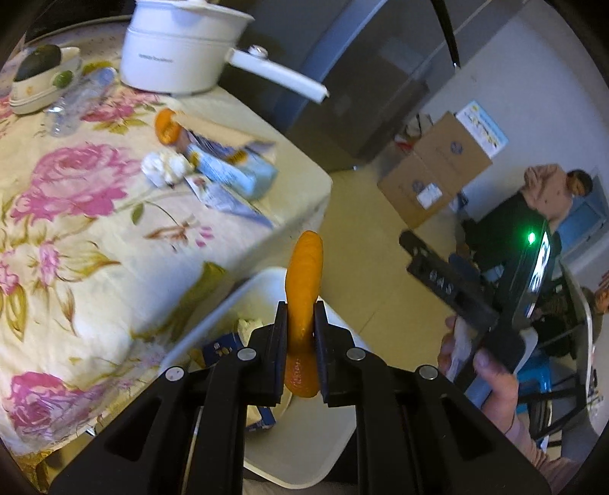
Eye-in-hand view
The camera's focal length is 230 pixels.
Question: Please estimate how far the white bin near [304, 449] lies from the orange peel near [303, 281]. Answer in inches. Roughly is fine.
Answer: 11 inches.

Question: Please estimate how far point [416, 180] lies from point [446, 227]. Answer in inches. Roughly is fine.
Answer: 31 inches.

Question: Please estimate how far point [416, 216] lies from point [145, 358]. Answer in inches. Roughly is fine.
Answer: 49 inches.

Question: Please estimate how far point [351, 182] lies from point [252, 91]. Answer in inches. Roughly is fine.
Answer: 26 inches.

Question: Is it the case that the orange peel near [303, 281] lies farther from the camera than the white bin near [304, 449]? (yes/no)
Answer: No.

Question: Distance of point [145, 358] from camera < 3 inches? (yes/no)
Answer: No.

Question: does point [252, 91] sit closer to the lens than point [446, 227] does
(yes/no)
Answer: Yes.

